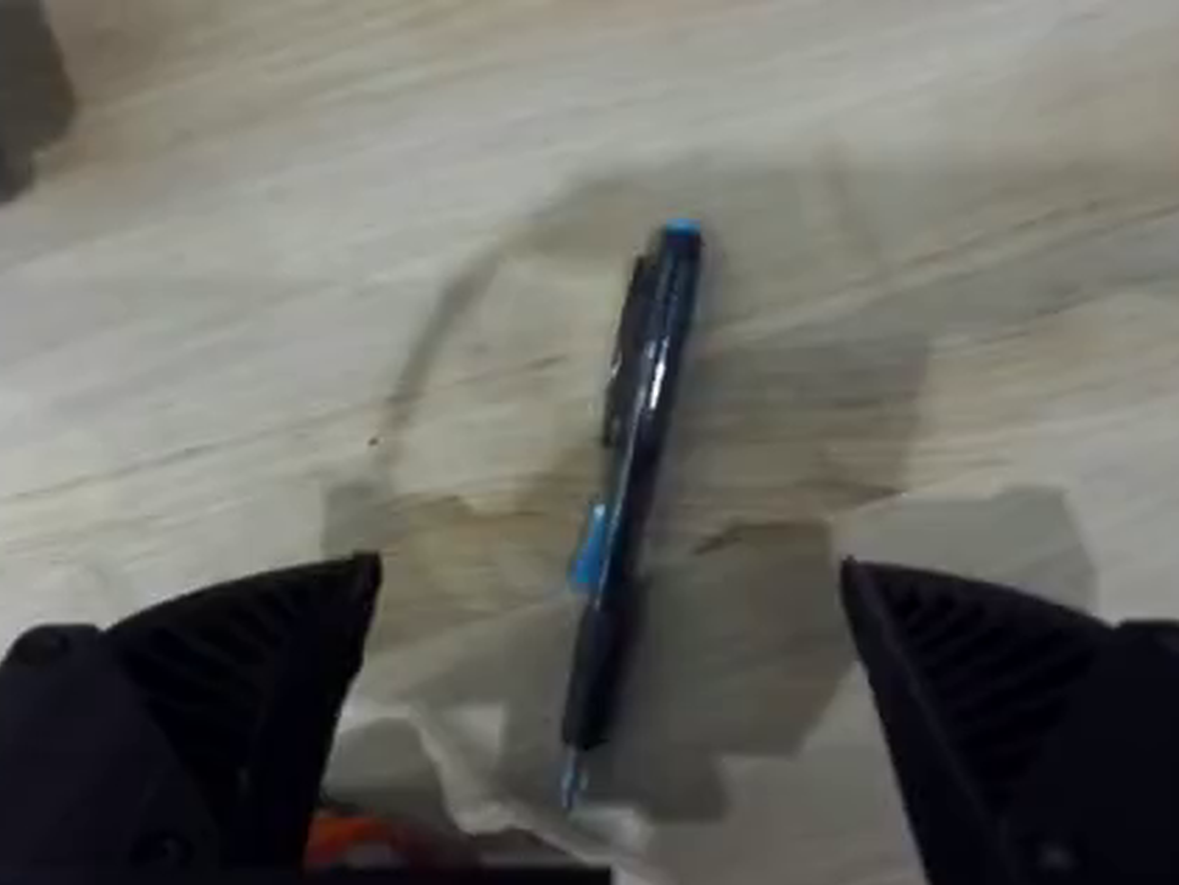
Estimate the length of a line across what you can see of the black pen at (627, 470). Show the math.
Physical span ~ 14.6 cm
Endpoints: (567, 808), (672, 223)
Apparent span = sqrt((672 - 567)**2 + (808 - 223)**2) = 594 px
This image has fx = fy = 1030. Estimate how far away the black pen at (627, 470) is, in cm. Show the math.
Distance from the camera = focal length * physical span / apparent span = 1030 * 14.6 / 594 = 25.3 cm
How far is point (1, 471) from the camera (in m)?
0.264
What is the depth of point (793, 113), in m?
0.249
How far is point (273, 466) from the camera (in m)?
0.259
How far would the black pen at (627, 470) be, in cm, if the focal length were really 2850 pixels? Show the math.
Distance from the camera = focal length * physical span / apparent span = 2850 * 14.6 / 594 = 70.1 cm
